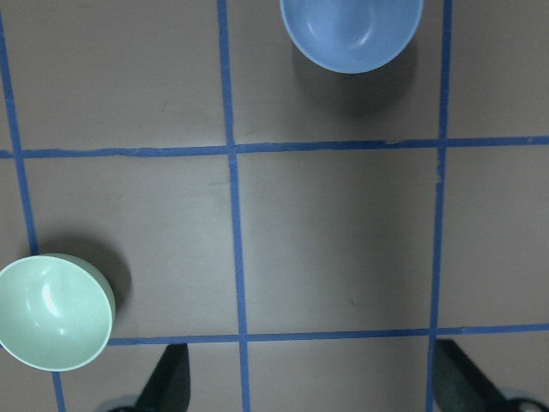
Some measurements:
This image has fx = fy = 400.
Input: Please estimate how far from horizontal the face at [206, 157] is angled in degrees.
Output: 0
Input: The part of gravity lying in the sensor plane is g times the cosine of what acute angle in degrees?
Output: 78
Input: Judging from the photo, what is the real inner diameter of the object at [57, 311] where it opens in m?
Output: 0.125
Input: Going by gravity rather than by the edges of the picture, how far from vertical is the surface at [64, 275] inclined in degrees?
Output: 82
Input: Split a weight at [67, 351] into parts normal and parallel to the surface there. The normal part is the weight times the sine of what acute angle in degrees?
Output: 35
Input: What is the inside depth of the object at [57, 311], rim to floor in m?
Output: 0.042
